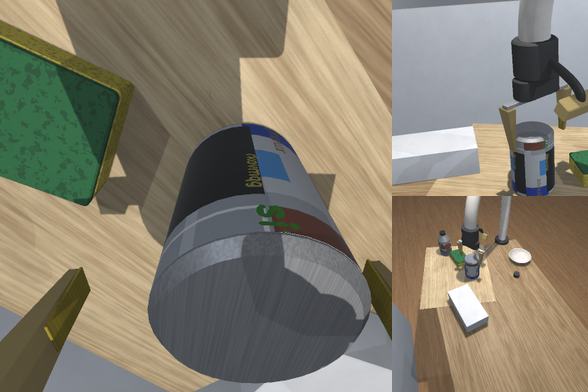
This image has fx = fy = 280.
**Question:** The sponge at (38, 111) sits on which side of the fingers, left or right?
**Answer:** Left.

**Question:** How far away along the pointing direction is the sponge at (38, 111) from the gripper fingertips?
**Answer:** Around 6.0 cm.

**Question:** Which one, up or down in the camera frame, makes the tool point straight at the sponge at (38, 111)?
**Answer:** Up.

